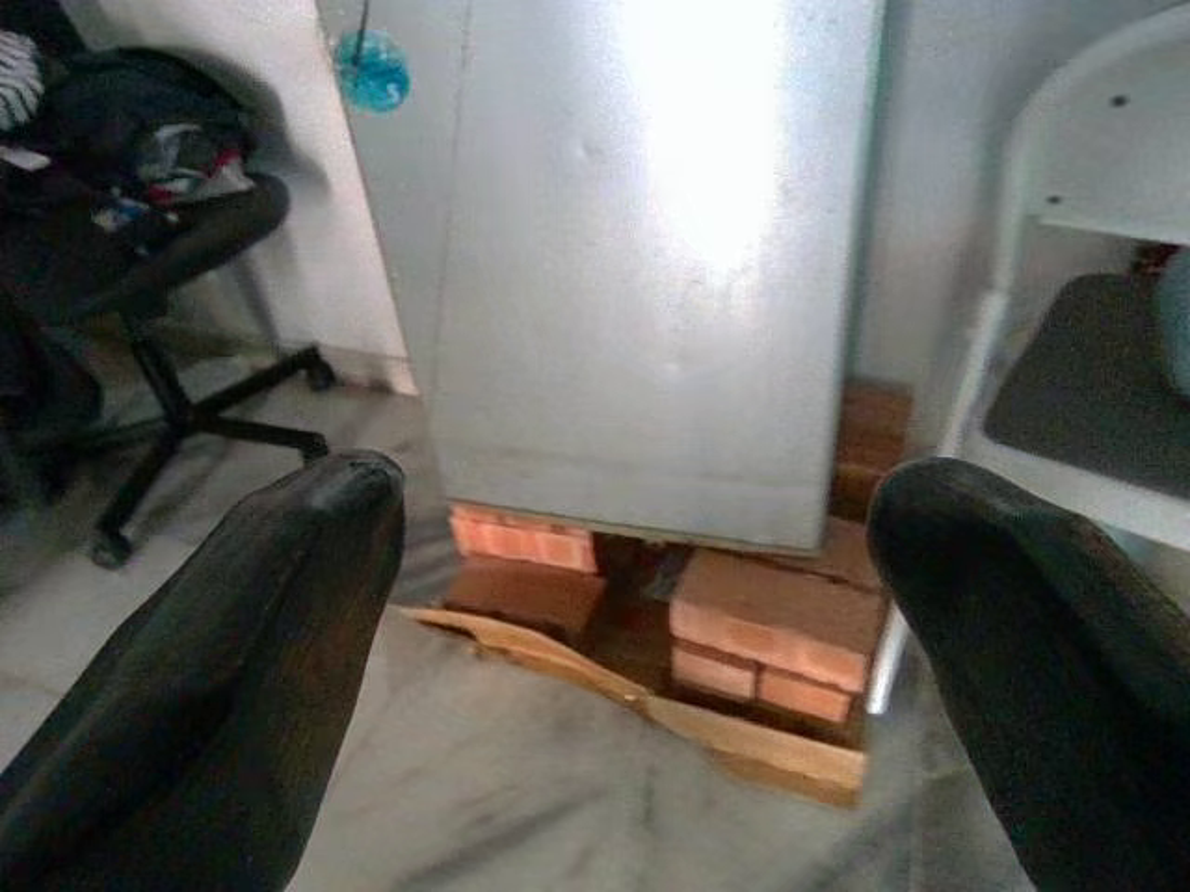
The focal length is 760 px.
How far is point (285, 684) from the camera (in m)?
0.068
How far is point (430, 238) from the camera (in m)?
0.761
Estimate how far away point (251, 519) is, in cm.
7.4
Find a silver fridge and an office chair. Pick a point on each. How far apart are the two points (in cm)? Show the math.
Silver fridge: at (633, 259), depth ≈ 68.2 cm
Office chair: at (138, 240), depth ≈ 102.2 cm
Difference in the image plane ≈ 66.4 cm
Depth difference = 102.2 − 68.2 = 34.0 cm
Distance = √(difference in the image plane² + depth difference²) = √(66.4² + 34.0²) = 74.6 cm
